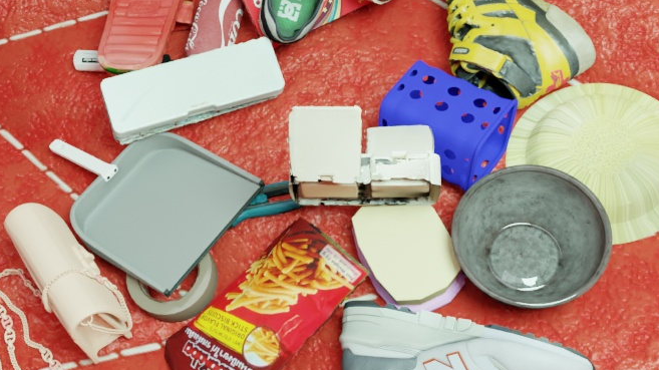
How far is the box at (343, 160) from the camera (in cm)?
85.3
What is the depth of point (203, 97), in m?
0.983
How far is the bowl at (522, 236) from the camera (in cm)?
89.3
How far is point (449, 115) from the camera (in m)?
0.908
